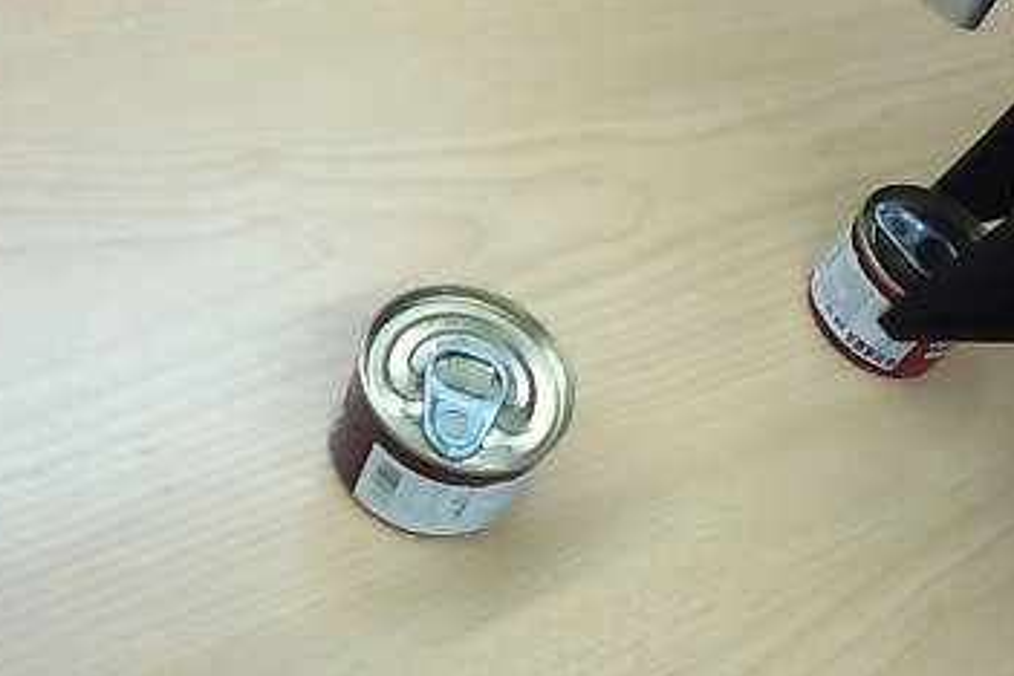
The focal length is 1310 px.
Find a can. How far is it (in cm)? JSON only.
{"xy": [460, 394], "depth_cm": 31.4}
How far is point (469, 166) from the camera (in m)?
0.423
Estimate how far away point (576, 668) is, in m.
0.333
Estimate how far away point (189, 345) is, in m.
0.345
